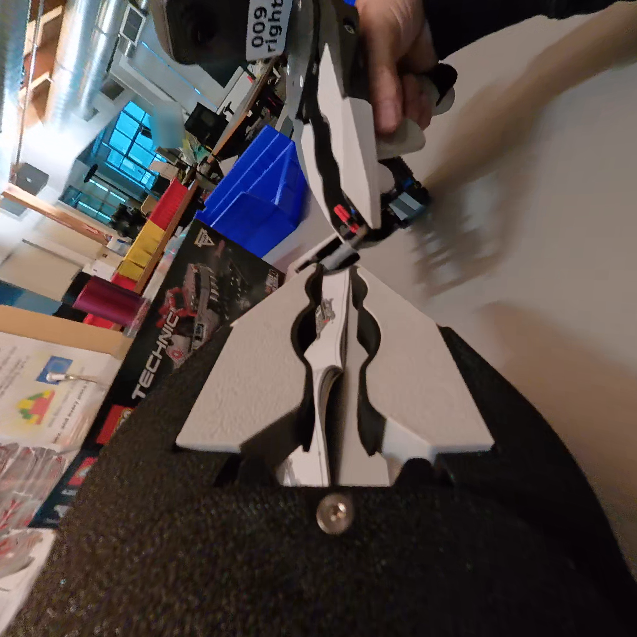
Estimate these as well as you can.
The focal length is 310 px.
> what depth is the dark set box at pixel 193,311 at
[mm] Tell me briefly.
345 mm.
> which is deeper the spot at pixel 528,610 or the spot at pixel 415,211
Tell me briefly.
The spot at pixel 415,211, by depth.
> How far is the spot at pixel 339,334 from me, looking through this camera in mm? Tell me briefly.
I'd estimate 292 mm.
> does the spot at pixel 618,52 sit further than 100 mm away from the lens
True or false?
True.
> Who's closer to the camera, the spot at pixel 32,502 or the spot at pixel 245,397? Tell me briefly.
That's the spot at pixel 245,397.
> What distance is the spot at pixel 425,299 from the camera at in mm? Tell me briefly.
239 mm.
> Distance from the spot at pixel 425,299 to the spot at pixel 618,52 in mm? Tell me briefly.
roughly 223 mm
